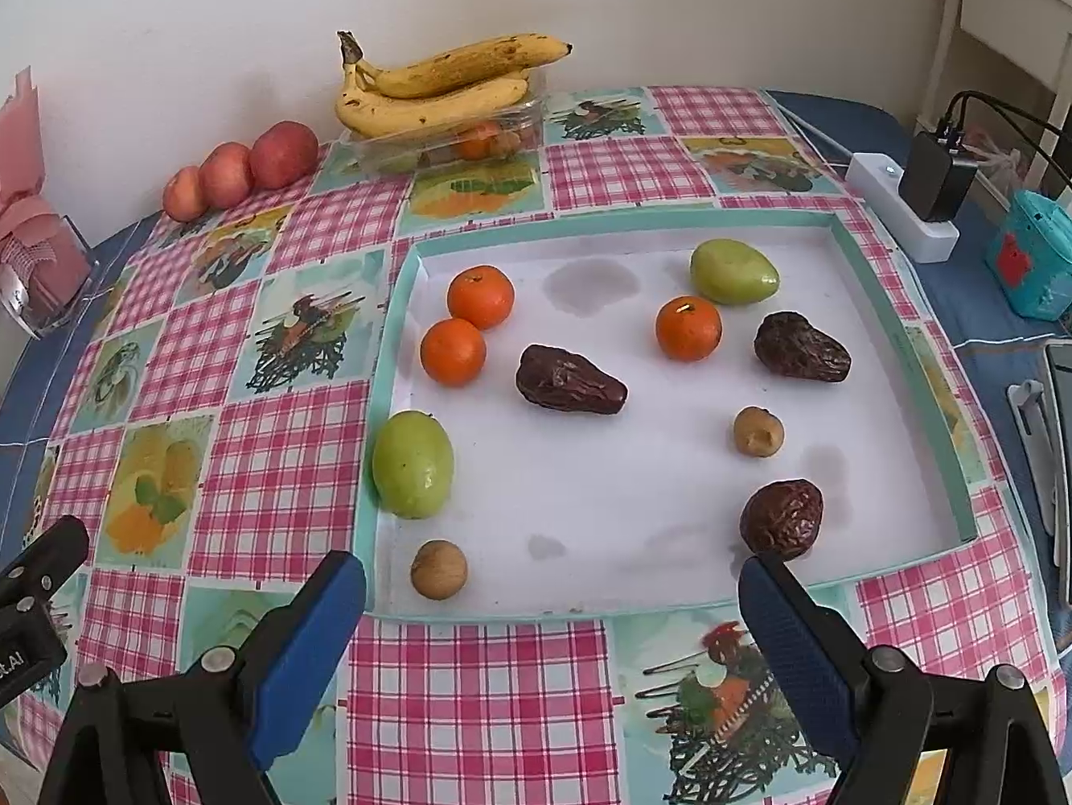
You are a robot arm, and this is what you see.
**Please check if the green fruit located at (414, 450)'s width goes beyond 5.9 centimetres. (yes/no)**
No

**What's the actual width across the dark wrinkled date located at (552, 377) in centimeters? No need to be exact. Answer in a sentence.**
I'd say 3 centimetres.

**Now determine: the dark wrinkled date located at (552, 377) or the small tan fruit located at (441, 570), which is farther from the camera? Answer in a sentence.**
That would be the dark wrinkled date.

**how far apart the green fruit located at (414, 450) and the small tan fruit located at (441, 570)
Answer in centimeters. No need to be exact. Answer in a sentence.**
The distance is about 5 centimetres.

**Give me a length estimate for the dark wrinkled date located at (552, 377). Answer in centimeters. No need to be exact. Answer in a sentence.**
It's about 5 centimetres long.

